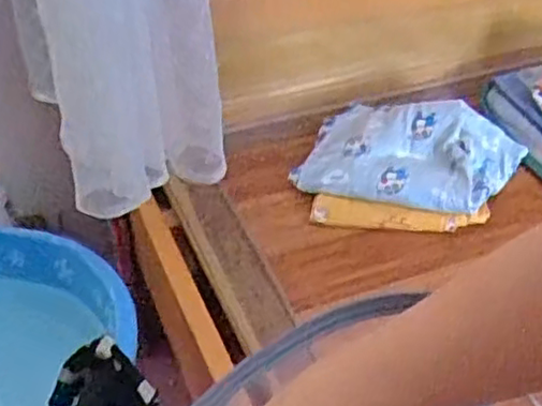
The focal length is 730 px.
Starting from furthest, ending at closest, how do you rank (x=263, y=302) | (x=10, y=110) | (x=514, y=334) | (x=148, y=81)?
1. (x=10, y=110)
2. (x=263, y=302)
3. (x=148, y=81)
4. (x=514, y=334)

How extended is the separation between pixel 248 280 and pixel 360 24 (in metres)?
0.454

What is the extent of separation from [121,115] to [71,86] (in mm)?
53

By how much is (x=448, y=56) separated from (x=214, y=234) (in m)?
0.551

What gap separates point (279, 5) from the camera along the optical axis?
1.013 meters

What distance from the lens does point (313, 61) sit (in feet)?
3.712

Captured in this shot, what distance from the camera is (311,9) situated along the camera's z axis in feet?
3.374

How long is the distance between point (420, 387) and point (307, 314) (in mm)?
527

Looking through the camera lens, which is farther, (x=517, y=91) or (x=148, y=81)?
(x=517, y=91)

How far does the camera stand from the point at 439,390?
0.297 metres

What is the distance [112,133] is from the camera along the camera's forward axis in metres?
0.742

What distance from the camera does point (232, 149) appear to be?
3.461 feet

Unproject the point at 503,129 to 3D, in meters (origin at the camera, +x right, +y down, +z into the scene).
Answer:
(0.328, -0.104, 1.016)

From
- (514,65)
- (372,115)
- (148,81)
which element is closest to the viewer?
(148,81)

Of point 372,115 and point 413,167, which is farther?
point 372,115

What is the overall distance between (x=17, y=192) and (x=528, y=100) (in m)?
0.814

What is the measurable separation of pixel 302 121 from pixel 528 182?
34.9 centimetres

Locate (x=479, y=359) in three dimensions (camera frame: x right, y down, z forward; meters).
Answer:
(0.087, 0.065, 0.298)

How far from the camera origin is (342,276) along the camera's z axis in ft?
2.779

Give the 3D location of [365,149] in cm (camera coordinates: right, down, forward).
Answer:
(12.3, -6.9, 94.7)

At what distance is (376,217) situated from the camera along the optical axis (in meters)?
0.886

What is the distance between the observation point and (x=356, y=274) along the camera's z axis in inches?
33.39
